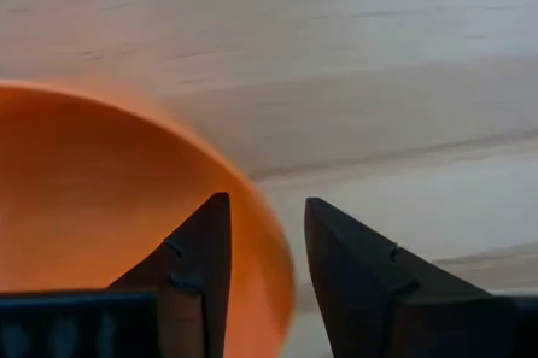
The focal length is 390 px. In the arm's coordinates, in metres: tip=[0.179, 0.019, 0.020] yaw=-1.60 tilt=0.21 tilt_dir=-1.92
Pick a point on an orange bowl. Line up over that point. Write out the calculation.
Orange bowl: pixel (25, 182)
Going straight down, the gripper lands at: (252, 169)
Gap right in the image ≈ -0.073 m
Gap up in the image ≈ 0.001 m
Image right, in the arm's axes = (cos(yaw), sin(yaw)) = (cos(-1.60), sin(-1.60)) = (-0.029, -1.000)
Image up, in the arm's axes = (-sin(yaw), cos(yaw)) = (1.000, -0.029)
Move = gap right · image right + gap up · image up = -0.073 · (-0.029, -1.000) + 0.001 · (1.000, -0.029) = (0.003, 0.073) m
Target = tip + move = (0.179, 0.019) + (0.003, 0.073) = (0.182, 0.092) m
Length of the move = √(0.003² + 0.073²) = 0.073 m
Lined up before moving (within 0.02 m)? 0.073 ≥ 0.02, so no
